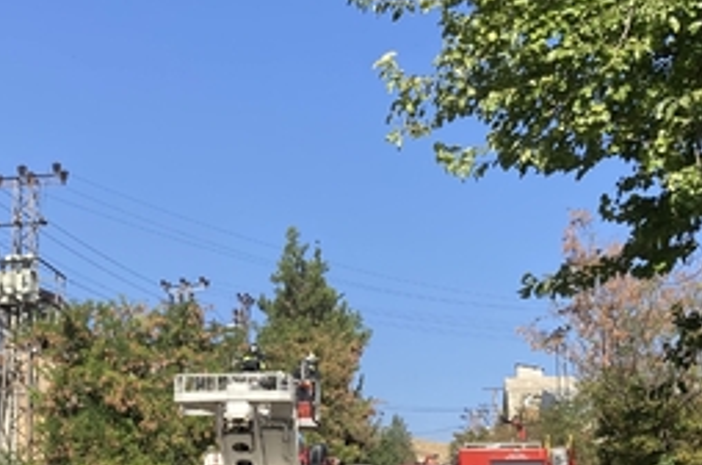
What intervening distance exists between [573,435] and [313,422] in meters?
18.9

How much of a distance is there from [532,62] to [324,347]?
55332 millimetres

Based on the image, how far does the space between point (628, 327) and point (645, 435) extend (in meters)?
7.53

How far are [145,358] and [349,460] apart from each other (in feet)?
116

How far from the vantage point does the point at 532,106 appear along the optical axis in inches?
346

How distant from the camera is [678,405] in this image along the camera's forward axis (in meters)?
24.9

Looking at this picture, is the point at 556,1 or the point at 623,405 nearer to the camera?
the point at 556,1

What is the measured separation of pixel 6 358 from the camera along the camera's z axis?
3477cm

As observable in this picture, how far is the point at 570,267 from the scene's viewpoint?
10377mm

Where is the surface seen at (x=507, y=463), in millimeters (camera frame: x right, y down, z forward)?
(3260, 4855, 27195)

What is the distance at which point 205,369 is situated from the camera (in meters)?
29.9

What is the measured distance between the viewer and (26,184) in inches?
1539

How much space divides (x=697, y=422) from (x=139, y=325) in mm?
12550

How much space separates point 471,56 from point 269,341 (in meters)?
58.2

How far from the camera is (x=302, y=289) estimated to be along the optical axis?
7047 cm

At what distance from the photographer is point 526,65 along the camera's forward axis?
8.64 meters

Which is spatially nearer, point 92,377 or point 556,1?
point 556,1

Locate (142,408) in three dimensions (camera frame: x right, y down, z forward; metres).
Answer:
(-4.62, 3.89, 28.15)

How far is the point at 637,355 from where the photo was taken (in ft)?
103

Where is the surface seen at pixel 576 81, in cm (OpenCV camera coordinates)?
(142, -95, 849)
